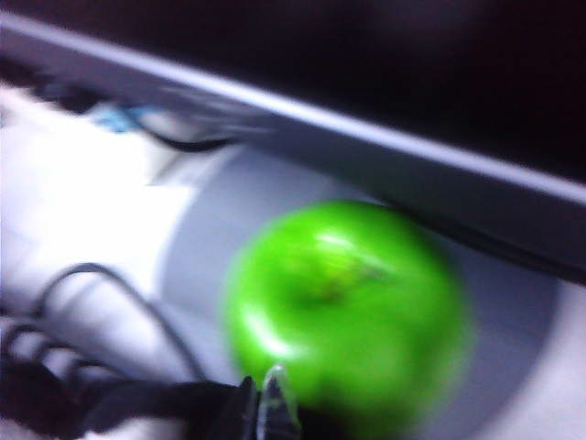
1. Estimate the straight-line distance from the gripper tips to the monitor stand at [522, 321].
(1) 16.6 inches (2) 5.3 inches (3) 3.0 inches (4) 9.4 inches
2
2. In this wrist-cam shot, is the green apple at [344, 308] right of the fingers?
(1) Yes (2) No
1
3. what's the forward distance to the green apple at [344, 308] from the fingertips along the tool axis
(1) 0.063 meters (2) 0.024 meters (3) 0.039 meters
2
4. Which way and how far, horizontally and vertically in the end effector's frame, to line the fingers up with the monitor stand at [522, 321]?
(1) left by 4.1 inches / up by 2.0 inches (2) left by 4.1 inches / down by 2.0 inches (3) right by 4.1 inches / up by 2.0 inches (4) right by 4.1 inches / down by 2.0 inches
4
